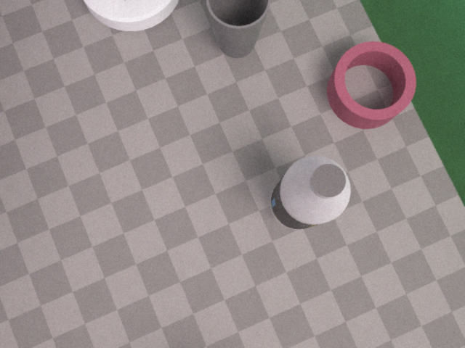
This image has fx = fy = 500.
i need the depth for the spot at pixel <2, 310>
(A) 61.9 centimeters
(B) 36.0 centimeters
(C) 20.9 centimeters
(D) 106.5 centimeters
(A)

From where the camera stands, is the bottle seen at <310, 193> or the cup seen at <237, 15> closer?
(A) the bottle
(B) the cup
(A)

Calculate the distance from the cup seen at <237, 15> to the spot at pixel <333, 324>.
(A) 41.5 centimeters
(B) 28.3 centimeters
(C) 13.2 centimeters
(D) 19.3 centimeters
(A)

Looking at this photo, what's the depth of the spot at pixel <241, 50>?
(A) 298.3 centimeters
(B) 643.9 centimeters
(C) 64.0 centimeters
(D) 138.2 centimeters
(C)

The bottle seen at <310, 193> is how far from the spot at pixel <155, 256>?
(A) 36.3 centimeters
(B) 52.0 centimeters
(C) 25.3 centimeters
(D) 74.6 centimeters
(C)

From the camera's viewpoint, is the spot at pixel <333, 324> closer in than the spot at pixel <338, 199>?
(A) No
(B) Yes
(A)

